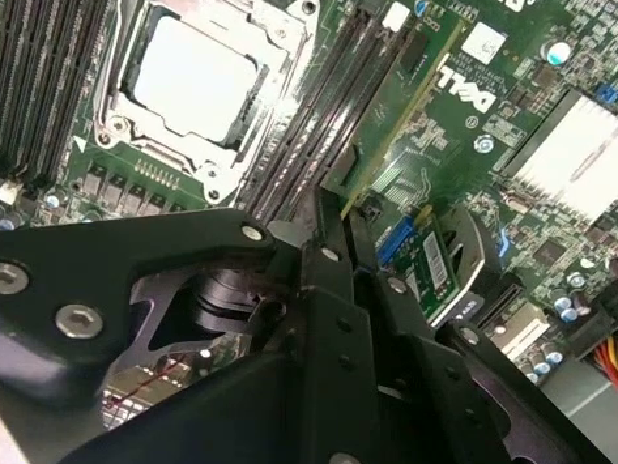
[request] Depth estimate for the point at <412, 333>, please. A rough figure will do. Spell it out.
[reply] Eleven centimetres.
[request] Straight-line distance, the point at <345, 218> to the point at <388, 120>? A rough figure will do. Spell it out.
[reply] Eight centimetres.
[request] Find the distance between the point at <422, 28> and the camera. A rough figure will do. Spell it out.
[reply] Twenty-one centimetres.
